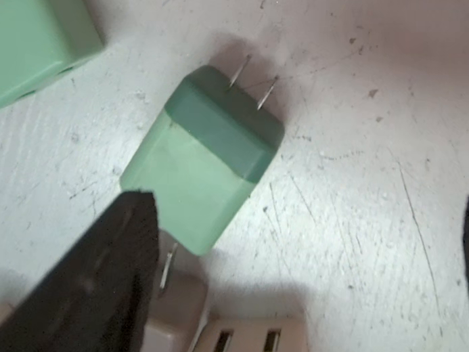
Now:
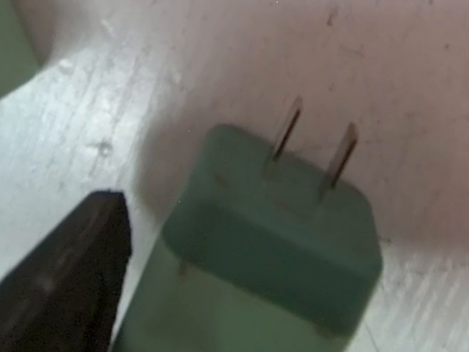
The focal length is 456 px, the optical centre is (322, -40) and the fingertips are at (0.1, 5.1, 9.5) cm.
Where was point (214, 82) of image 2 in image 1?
[199, 48]
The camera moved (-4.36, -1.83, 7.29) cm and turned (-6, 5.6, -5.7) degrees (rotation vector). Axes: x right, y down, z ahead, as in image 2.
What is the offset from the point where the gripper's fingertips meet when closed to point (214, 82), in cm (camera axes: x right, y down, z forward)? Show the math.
In image 1: (199, 48)
Lens distortion: small
With the camera's turn undone = (199, 48) rotated by (6, -5.6, 5.7) degrees = (146, -14)
Disparity in y = -14 - 82 = -96 px
Pixels from centre = -14 - (-40) = 26 px
Depth = (focal length * move down - pixels from centre * move ahead) / disparity = (456 * (-1.83) - 26 * 7.29) / (-96) = (-834.48 - 189.54) / (-96) = -1024.02 / (-96) = 10.7 cm
Right of the camera: about -2.5 cm
Down from the camera: about 2.6 cm
From the fingertips = (right, down, depth) - fingertips = (-2.5, 2.6, 10.7) - (0.1, 5.1, 9.5) = (-2.6, -2.5, 1.2) cm
Would the fingertips close on that exact spot? no
